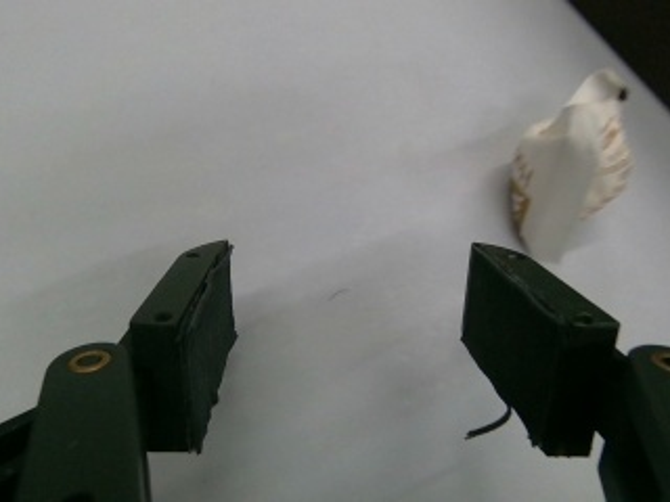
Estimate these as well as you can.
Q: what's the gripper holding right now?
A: nothing, it's open and empty
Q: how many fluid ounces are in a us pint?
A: 16 us fluid ounces
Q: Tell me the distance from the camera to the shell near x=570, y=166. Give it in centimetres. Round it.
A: 12 cm.
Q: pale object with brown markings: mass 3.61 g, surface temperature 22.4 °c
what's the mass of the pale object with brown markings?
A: its mass is 3.61 g.
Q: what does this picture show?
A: an open black gripper over a white surface, with a pale shell-like object with brownish markings off to the right.
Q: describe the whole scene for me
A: two black gripper jaws reach in from the bottom corners, open over a plain white surface. a whitish object with brownish markings, a bit like a shell, sits near the upper right. there's a dark area in the top right corner, and a small dark strand hangs by the right jaw.
